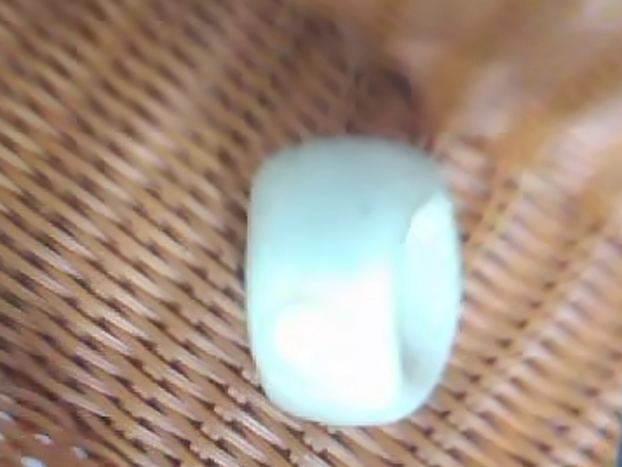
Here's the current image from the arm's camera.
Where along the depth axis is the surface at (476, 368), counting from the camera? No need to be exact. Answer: About 22 cm.
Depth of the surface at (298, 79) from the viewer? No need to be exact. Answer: The surface at (298, 79) sits about 22 cm away.
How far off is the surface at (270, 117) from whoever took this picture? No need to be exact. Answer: I'd say 22 cm.
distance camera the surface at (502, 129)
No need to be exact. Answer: Looks like 21 cm.
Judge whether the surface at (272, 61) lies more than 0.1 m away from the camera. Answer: Yes.
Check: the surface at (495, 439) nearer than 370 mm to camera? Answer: Yes.
